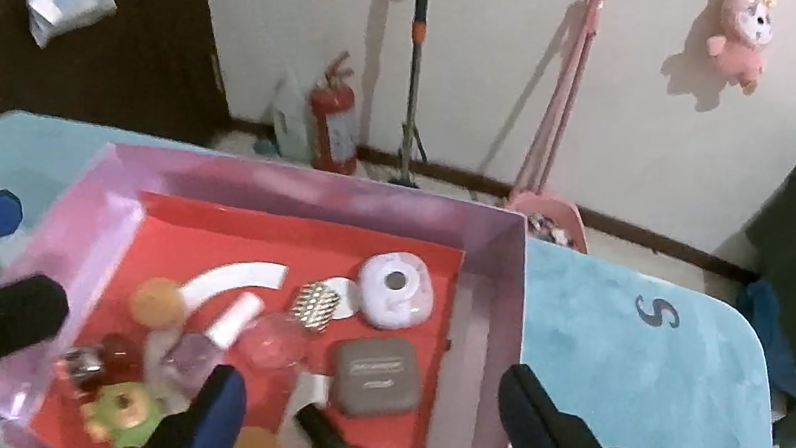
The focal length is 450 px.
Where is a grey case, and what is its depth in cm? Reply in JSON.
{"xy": [375, 373], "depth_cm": 24.8}
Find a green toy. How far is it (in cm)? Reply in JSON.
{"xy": [122, 416], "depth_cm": 20.9}
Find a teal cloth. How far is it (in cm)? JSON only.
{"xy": [681, 396], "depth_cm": 25.6}
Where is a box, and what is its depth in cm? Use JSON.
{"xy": [85, 233], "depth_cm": 29.3}
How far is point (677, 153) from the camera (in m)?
0.994
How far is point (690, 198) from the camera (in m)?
1.079
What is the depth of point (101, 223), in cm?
30.8
